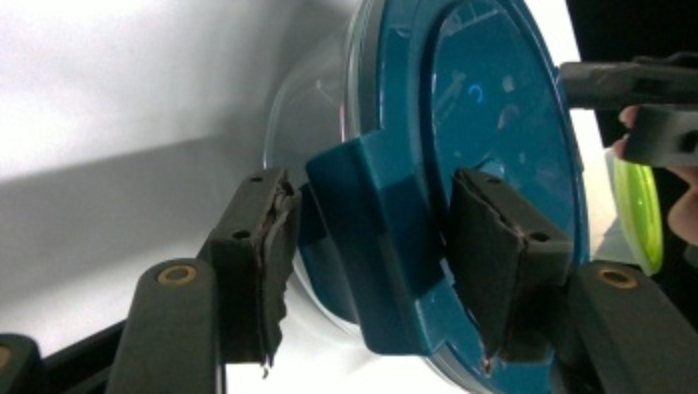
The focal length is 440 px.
Q1. farther from camera: the point at <329, 251> or the point at <585, 349>? Answer in JSON.
A1. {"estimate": "point at <329, 251>"}

Q2. Please tell me the depth of the point at <617, 83> as seen from the camera. (in m) No need to be exact. Answer in JSON.
A2. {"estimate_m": 0.23}

Q3. Tell me by how much the point at <663, 115> is farther from the camera than the point at <271, 221>. (in m) No need to be exact. Answer in JSON.
A3. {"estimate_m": 0.09}

Q4. What's the straight distance from the point at <303, 221> over to the point at <329, 251> (m)? No need to be exact. Answer in JSON.
A4. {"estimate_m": 0.01}

